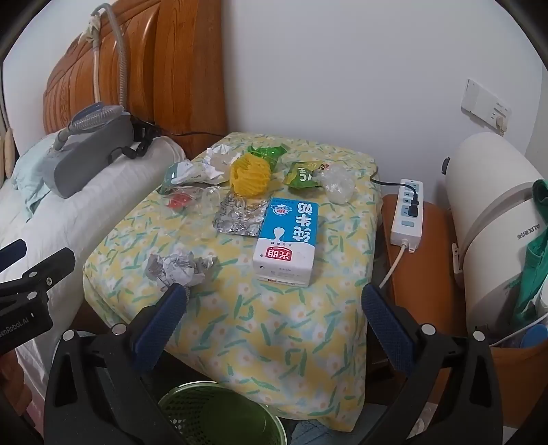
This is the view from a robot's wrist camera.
> Along the viewing direction, how far away is the white power strip near <403, 211>?
(A) 23.5 cm (B) 34.6 cm
(B) 34.6 cm
> Based on this photo, what's the distance between the white power strip near <403, 211> and the yellow flowered cloth near <260, 328>?
(A) 21.2 cm (B) 32.8 cm
(B) 32.8 cm
> What distance is there between the plain white wall near <342, 68> and pixel <445, 269>?
(A) 26.4 cm (B) 48.4 cm
(B) 48.4 cm
> Please determine how far apart pixel <288, 187> and pixel <268, 65> are.
(A) 73.2 cm (B) 34.7 cm (C) 325.9 cm (D) 154.5 cm
(B) 34.7 cm
> Which one is farther, camera-wise: the yellow flowered cloth near <260, 328> or the plain white wall near <342, 68>?
(A) the yellow flowered cloth (B) the plain white wall
(B) the plain white wall
> How far into the scene is pixel <129, 158>, counting from the camera?
(A) 20.5 cm (B) 36.0 cm
(B) 36.0 cm
